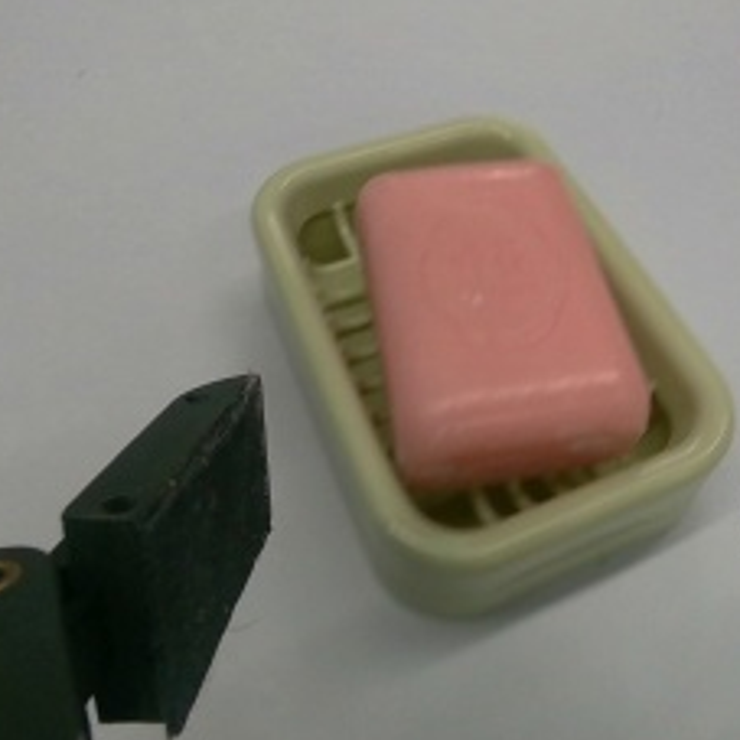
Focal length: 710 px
[request] To pick up the soap, how wide is it across? (in m)
[reply] 0.052
[request] camera to the soap distance pls
(in m)
[reply] 0.150
[request] depth of the dish
(in m)
[reply] 0.142
